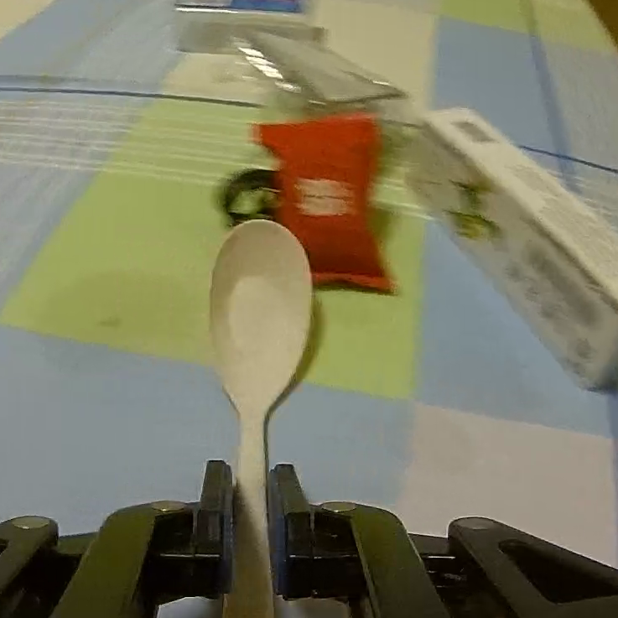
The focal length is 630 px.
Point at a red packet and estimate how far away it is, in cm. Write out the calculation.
Location: (330, 155)
Edges: (317, 117), (330, 282)
Span in the image = √((330 - 317)² + (282 - 117)²) = 166 px
Real span ≈ 6.4 cm
Depth = focal length × real span / span in the image = 630 × 6.4 / 166 = 24.3 cm
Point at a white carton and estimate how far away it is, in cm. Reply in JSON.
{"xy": [591, 298], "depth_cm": 18.5}
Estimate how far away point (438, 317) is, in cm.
22.0
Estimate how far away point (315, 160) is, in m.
0.224
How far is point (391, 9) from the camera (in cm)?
41.6
